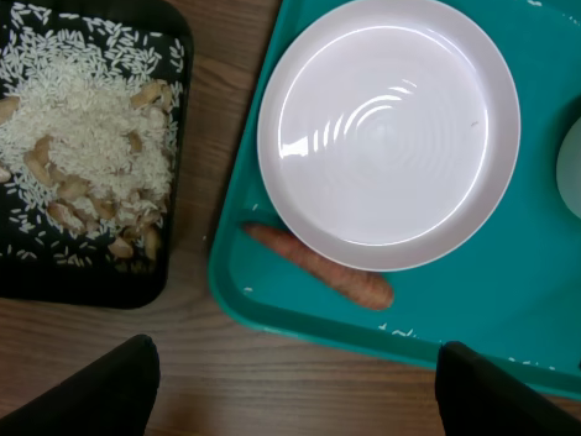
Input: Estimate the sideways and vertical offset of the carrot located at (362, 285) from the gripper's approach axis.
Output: Aligning the claw with the carrot located at (362, 285) in the gripper frame takes 46 mm right and 101 mm down.
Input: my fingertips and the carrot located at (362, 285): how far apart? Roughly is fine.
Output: The carrot is located 200 mm from the end effector's fingertips.
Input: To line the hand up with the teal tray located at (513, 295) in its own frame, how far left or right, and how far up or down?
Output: The alignment correction needed for the teal tray located at (513, 295) in the tool frame is 180 mm right and 136 mm down.
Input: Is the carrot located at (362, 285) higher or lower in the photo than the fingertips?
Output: The carrot located at (362, 285) is higher in the photo.
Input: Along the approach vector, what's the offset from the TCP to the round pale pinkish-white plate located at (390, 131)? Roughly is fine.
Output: Along the tool axis, the round pale pinkish-white plate sits beyond the tool tip by 215 mm.
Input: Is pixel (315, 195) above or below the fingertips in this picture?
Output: Pixel (315, 195) appears above the fingertips in the picture.
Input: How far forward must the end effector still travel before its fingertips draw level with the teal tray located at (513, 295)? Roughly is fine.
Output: Counting only the direction the gripper points, the teal tray is ahead of the jaw tips by 201 mm.
